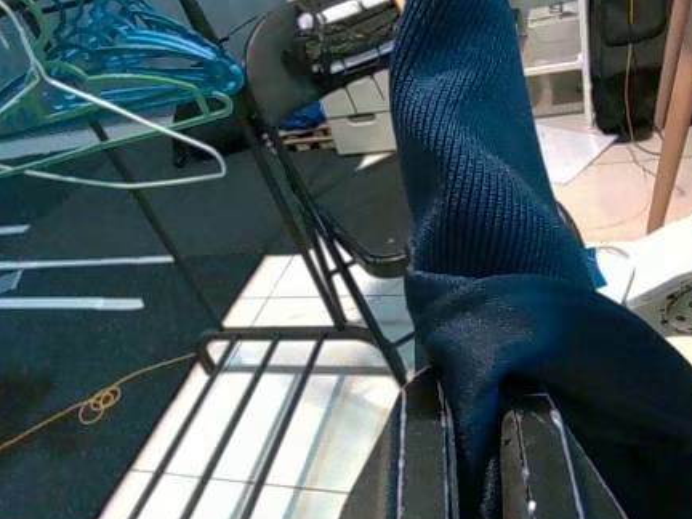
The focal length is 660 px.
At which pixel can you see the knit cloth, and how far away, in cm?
(487, 244), 9.9 cm

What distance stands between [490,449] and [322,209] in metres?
1.187

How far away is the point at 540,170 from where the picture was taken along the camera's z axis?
0.377ft

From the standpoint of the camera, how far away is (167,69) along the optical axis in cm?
84.1

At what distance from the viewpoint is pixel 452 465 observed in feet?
0.236

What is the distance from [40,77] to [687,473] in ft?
2.756

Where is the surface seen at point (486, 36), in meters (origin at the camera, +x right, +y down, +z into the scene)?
(0.024, -0.038, 0.110)

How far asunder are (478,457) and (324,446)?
48.23 inches

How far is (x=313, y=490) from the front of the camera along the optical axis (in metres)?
1.167

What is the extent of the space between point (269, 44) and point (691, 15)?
0.634m

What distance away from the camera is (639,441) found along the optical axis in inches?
4.01

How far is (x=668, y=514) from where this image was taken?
10.7 centimetres

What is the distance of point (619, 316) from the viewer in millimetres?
99

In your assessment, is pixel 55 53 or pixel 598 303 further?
pixel 55 53

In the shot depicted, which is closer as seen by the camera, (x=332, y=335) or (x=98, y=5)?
(x=98, y=5)

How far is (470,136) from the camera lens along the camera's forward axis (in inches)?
4.10

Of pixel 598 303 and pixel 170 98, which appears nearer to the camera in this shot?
pixel 598 303

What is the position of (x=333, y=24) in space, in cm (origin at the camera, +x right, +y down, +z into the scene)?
(-1.6, -36.3, 103.7)
